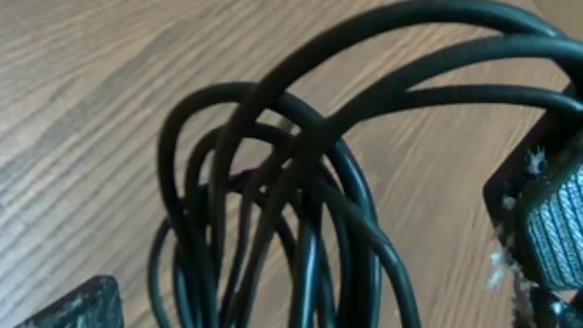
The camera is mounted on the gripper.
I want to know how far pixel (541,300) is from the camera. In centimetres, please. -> 8.6
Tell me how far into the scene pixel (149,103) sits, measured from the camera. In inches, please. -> 14.5
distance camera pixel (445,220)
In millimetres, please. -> 495
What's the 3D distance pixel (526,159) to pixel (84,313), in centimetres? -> 7.3
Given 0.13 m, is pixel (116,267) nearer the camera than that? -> No.
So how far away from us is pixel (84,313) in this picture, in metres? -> 0.085
